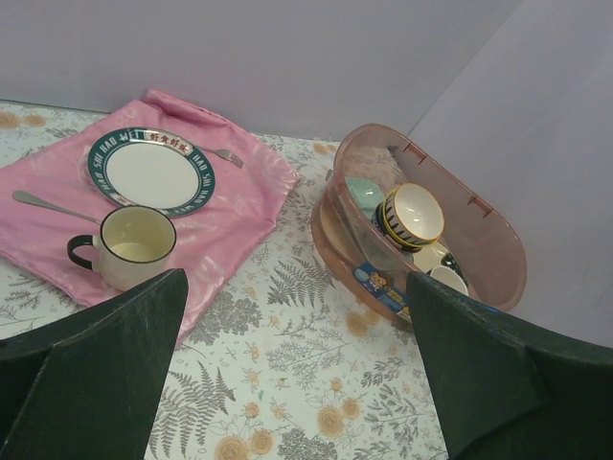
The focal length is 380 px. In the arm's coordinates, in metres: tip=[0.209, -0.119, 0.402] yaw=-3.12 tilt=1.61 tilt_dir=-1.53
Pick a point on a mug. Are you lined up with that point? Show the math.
Mug: at (135, 243)
Where the gripper would land if lowered straight down: (138, 459)
Offset right in the image: about -0.079 m
Offset up in the image: about 0.257 m
Image right, in the arm's axes = (cos(yaw), sin(yaw)) = (cos(-3.12), sin(-3.12)) = (-1.000, -0.022)
Image up, in the arm's axes = (-sin(yaw), cos(yaw)) = (0.022, -1.000)
Move = offset right * image right + offset up * image up = -0.079 * (-1.000, -0.022) + 0.257 * (0.022, -1.000) = (0.085, -0.255) m
Goal = tip + move = (0.209, -0.119) + (0.085, -0.255) = (0.294, -0.374) m
Length of the move = sqrt(0.085^2 + (-0.255)^2) = 0.269 m
Lined up (within 0.02 m)? 0.269 >= 0.02, so no
